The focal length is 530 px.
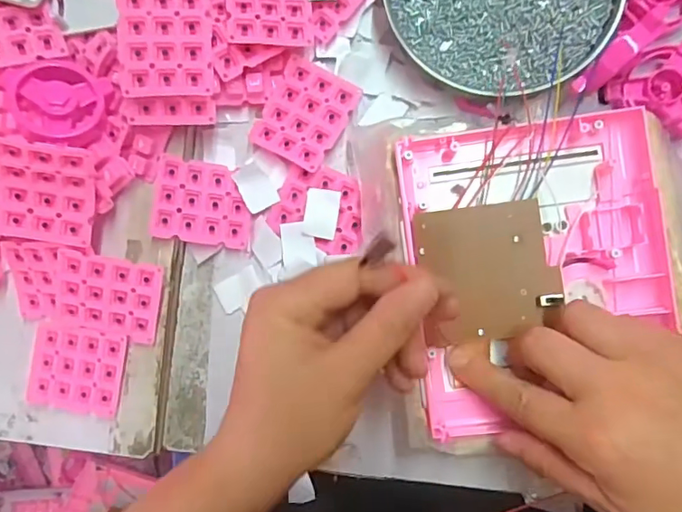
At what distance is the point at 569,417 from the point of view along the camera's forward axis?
241 mm

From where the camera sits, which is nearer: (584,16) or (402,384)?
(402,384)

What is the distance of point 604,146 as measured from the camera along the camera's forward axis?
29.6 centimetres

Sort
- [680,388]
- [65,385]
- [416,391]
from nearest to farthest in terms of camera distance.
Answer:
[680,388] < [416,391] < [65,385]

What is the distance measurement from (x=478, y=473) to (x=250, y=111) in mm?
266

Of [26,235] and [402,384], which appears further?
[26,235]

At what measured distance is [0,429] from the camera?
33.3 cm

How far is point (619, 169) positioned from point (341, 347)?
184 millimetres

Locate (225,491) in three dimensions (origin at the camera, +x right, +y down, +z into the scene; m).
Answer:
(-0.048, 0.099, 0.221)

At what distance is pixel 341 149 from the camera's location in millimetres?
341

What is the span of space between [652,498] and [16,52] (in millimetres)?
382

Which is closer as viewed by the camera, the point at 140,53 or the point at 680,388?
the point at 680,388

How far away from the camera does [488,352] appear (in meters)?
0.294

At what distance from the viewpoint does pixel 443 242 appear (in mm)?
296

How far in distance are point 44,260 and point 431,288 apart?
0.232m

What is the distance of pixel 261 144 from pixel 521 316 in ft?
0.601

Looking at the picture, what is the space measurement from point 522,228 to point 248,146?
170 millimetres

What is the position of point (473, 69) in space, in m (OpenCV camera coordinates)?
(0.081, -0.114, 0.329)

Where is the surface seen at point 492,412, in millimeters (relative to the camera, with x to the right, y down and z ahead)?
(81, 85, 287)

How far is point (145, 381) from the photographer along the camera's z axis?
325 mm

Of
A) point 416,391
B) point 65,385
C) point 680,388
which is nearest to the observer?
point 680,388

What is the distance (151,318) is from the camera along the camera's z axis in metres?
0.317

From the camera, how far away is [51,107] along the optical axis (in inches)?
11.36
